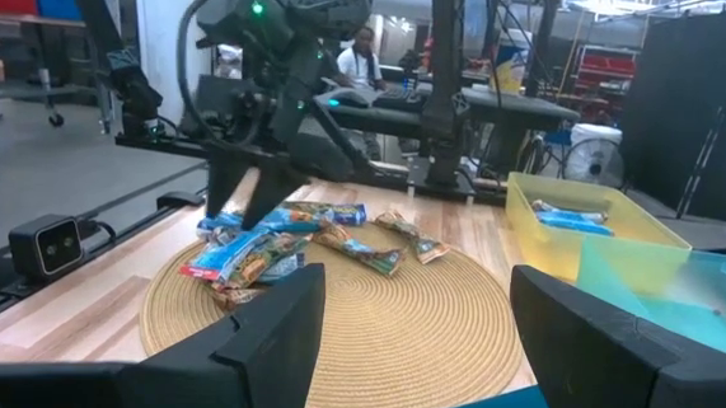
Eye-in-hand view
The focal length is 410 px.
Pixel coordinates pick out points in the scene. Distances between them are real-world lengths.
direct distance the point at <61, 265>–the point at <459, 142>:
57.2 centimetres
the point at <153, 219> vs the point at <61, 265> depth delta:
12.9 centimetres
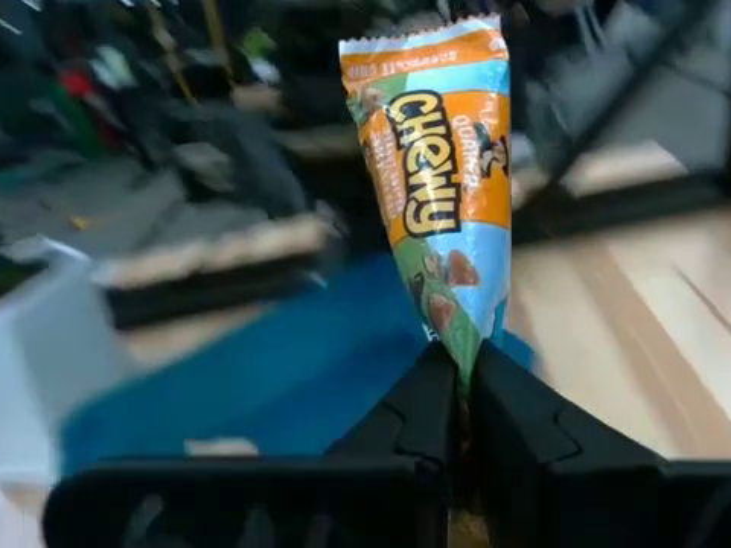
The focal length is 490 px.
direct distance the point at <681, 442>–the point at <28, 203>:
509.5 centimetres
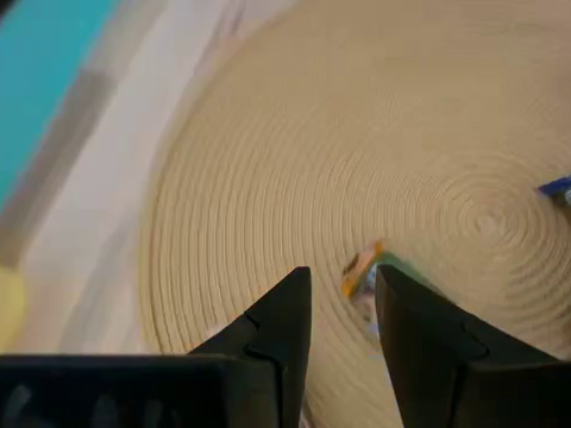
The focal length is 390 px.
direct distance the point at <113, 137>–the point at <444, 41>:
21.4 centimetres
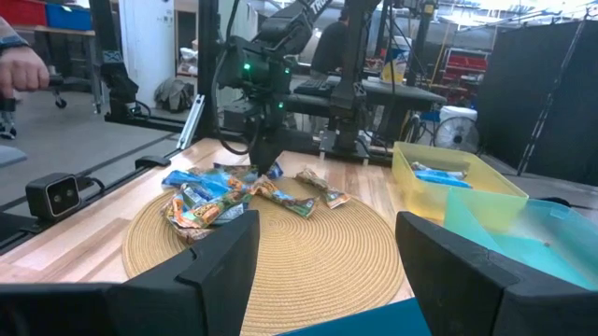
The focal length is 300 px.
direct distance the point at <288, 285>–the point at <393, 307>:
11.8 centimetres
